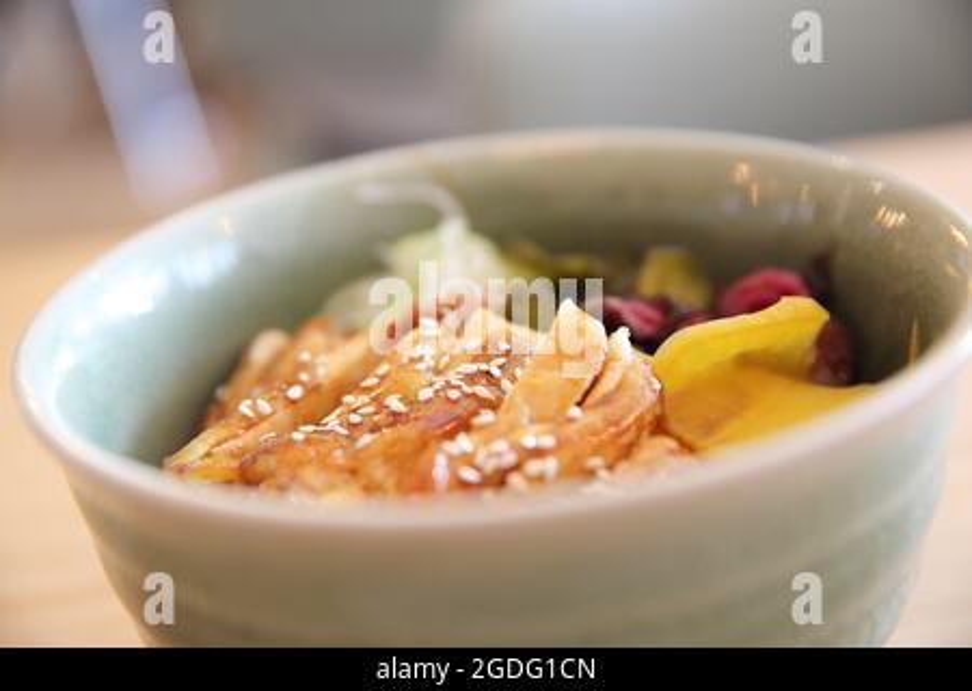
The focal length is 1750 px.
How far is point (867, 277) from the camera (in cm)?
29.9
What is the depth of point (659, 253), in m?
0.335
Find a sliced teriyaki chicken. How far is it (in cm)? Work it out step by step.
Location: (435, 411)
Opposite edges: (167, 463), (655, 394)
Apparent size = √((655 − 167)² + (463 − 394)²) = 493 px
Real size ≈ 7.3 cm
Distance from the camera = focal length × real size ÷ apparent size = 1750 × 7.3 ÷ 493 = 25.9 cm
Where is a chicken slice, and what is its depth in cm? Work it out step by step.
Location: (564, 430)
Opposite edges: (450, 484), (655, 378)
Apparent size = √((655 − 450)² + (484 − 378)²) = 231 px
Real size ≈ 3.3 cm
Distance from the camera = focal length × real size ÷ apparent size = 1750 × 3.3 ÷ 231 = 25.0 cm
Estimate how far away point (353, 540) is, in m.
0.214
